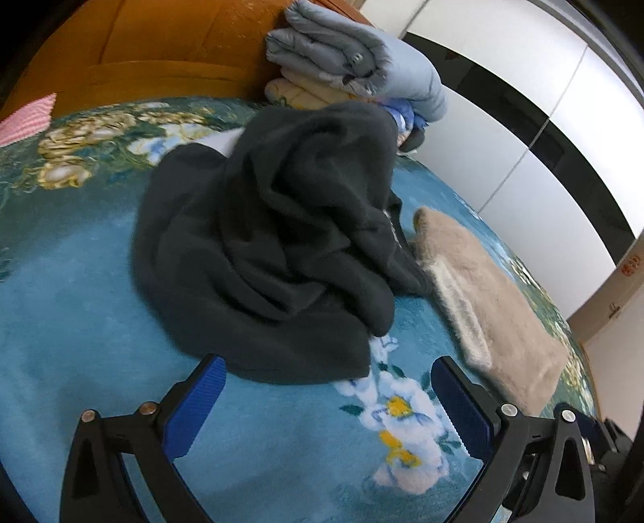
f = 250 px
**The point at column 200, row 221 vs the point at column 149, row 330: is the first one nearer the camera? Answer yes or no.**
no

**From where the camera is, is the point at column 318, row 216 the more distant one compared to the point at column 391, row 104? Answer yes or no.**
no

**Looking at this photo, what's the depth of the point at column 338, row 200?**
approximately 154mm

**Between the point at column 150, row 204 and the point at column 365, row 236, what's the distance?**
approximately 197mm

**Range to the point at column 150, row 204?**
approximately 176mm

